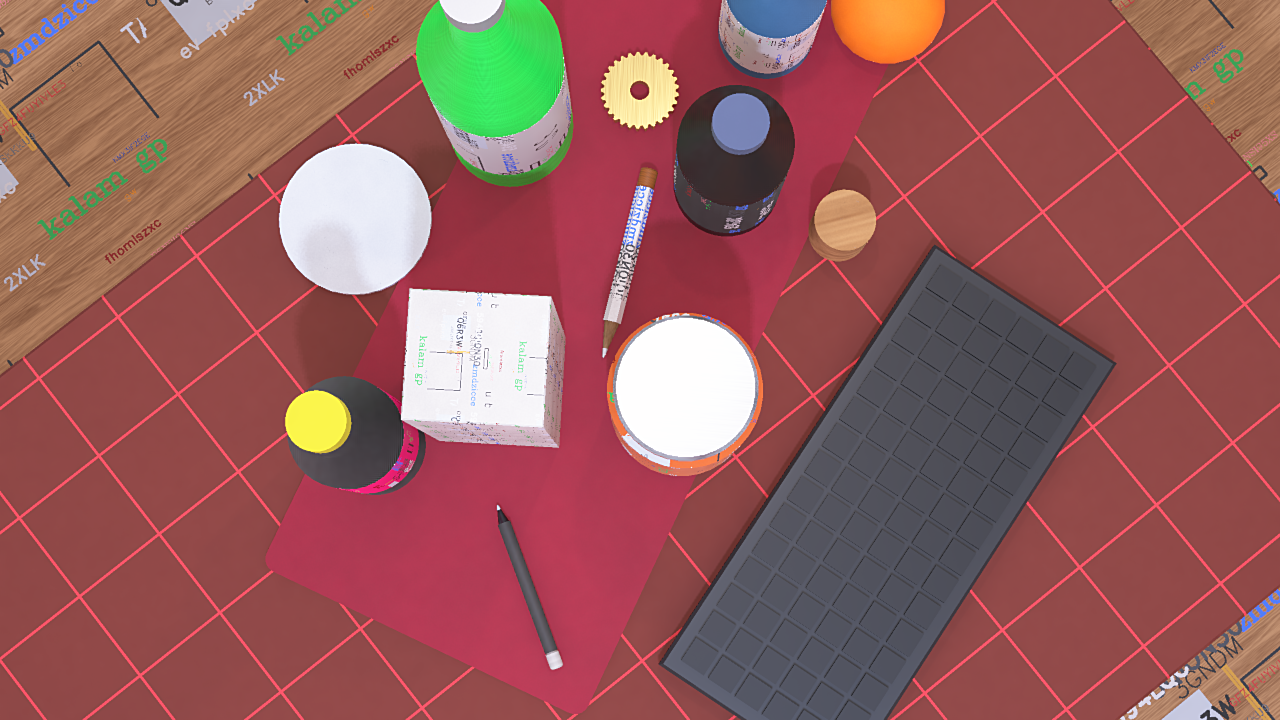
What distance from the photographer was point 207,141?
2.11 meters

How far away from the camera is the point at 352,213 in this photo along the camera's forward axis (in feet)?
4.09

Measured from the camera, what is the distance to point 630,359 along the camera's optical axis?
109.9cm

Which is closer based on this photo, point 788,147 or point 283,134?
point 788,147

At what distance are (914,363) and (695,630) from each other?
0.674 ft

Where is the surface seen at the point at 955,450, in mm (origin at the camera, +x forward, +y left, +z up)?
(1223, -188, -54)

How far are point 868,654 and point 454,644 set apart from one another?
0.25m

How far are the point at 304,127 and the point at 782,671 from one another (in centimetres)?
108.4

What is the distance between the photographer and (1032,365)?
1.23 metres

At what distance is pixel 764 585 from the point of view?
1.22 meters

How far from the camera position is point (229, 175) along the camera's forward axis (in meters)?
2.11

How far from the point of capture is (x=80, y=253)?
210.1cm

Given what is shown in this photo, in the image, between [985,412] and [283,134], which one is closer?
[985,412]

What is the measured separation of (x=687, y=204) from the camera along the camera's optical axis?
3.947 feet

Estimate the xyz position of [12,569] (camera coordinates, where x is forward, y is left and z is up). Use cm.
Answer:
(123.3, 37.6, -12.6)

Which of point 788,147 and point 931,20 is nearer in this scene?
point 788,147

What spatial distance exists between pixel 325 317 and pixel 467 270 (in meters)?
0.09
